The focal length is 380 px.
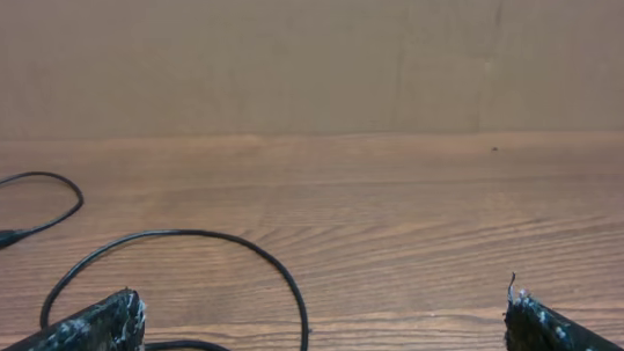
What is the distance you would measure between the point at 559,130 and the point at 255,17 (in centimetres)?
53.9

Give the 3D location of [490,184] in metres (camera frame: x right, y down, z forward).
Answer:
(0.231, 0.012, 0.474)

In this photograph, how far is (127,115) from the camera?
60.8cm

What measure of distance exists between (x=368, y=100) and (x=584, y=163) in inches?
13.03

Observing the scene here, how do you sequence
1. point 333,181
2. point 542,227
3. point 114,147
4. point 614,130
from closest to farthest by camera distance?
point 542,227 < point 333,181 < point 114,147 < point 614,130

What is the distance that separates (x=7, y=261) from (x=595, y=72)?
32.58 inches

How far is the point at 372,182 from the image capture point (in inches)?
19.06

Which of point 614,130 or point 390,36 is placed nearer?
point 390,36

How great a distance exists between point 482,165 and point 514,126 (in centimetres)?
17.0

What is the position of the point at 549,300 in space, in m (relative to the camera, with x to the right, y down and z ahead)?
(0.202, 0.106, 0.306)

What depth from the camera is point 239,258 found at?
0.36m

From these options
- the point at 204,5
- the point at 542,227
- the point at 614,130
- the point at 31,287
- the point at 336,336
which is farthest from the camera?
the point at 614,130

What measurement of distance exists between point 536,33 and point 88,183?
2.223 ft

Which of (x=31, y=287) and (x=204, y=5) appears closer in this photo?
(x=31, y=287)

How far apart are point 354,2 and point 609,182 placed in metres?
0.43

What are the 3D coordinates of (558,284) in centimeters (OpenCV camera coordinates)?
(22.1, 9.7, 32.1)

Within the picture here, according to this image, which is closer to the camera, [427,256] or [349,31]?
[427,256]

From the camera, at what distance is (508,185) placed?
0.47 m

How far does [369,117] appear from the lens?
0.62 m

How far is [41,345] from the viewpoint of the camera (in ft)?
0.22

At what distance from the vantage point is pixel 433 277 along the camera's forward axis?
0.33 meters

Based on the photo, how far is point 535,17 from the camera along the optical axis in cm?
55.4

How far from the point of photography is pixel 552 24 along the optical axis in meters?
0.56
